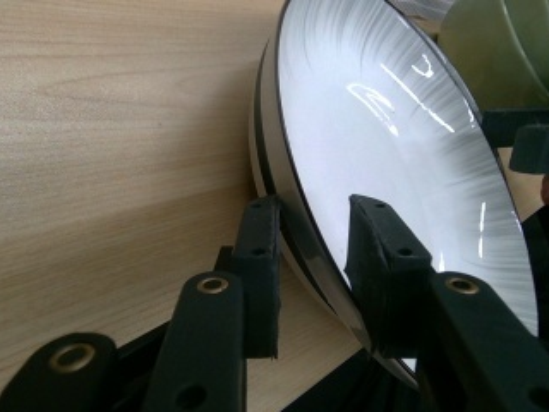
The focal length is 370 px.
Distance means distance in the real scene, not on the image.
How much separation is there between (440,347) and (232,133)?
12.9cm

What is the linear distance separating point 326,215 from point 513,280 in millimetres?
120

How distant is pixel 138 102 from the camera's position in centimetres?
14.7

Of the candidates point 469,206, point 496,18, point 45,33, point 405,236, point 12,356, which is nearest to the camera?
point 405,236

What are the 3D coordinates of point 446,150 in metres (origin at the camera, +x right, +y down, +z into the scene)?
(0.102, -0.033, 0.218)

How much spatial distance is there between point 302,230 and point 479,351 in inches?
2.17

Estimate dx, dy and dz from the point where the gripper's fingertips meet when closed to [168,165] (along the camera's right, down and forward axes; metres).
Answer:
(-0.053, -0.023, 0.036)

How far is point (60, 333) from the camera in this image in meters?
0.11

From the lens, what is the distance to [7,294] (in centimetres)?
10.8

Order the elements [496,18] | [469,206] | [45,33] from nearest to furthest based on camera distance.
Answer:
[45,33] → [469,206] → [496,18]

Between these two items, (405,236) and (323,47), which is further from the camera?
(323,47)

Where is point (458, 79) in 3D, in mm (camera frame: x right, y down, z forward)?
(109, -75, 217)

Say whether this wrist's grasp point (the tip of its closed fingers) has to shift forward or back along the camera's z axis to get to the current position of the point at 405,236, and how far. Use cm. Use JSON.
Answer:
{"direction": "back", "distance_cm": 3.0}

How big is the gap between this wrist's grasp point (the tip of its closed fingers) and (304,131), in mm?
67

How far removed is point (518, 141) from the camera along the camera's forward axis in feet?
0.61

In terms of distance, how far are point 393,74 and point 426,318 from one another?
17.3 cm

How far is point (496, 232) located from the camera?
21.3cm

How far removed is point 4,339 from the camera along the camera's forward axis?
0.344 feet

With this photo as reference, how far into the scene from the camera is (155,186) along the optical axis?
0.14m

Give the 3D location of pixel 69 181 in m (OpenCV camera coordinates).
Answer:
(-0.069, -0.008, 0.125)

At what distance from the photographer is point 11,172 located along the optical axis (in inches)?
4.56

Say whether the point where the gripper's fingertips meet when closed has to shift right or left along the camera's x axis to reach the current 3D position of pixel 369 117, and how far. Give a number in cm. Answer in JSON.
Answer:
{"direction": "right", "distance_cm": 4.0}

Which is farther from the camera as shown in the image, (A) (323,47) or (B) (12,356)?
(A) (323,47)

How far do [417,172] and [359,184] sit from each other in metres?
0.05

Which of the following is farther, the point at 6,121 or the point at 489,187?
the point at 489,187

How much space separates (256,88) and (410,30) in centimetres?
12.9

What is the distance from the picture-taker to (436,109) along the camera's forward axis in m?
0.22
